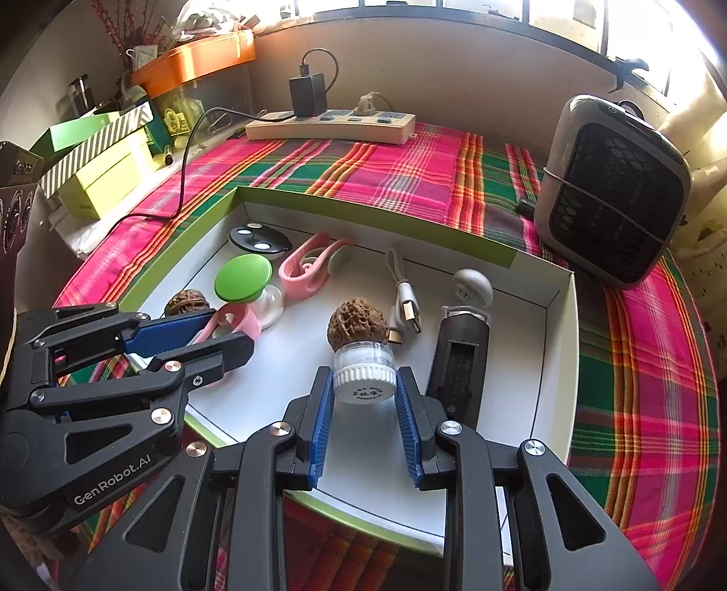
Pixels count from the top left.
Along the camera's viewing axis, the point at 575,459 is 0.098m out.
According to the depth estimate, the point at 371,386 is 0.108m from the camera.
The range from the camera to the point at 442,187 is 0.242m.
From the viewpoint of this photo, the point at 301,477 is 0.065m away.
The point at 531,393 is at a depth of 0.122m.
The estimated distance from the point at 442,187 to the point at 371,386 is 0.210m.
